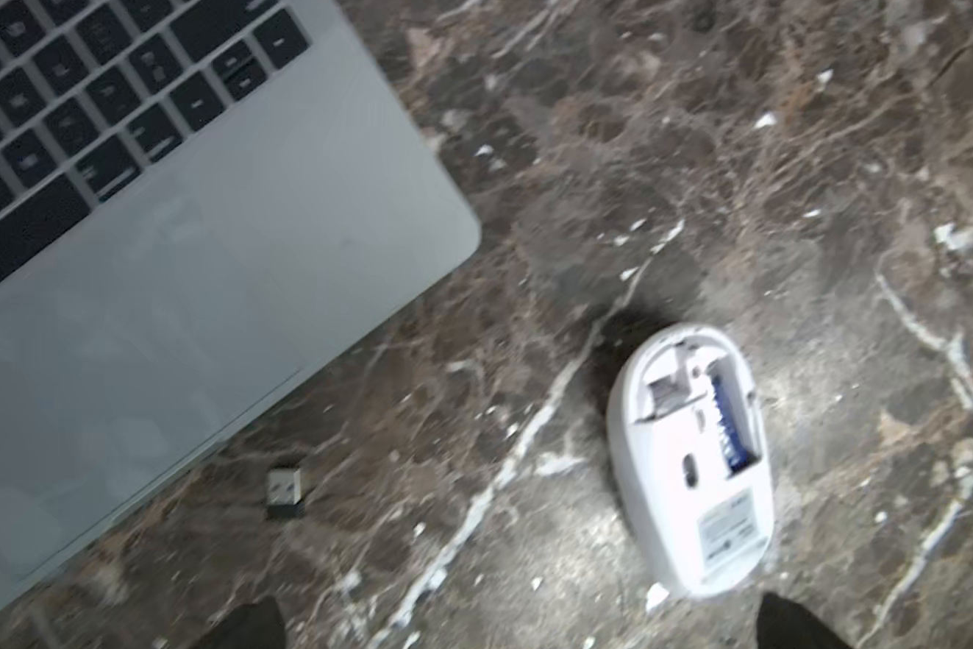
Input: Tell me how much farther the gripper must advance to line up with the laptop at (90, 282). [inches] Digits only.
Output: 4.4
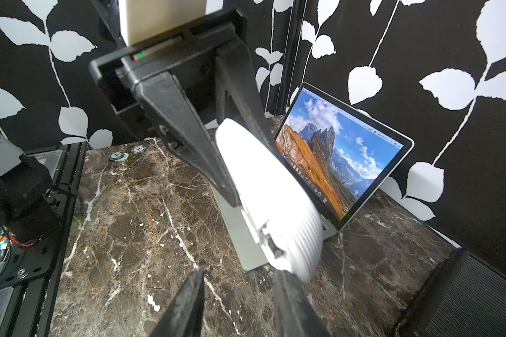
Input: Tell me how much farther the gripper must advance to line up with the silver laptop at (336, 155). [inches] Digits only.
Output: 13.3
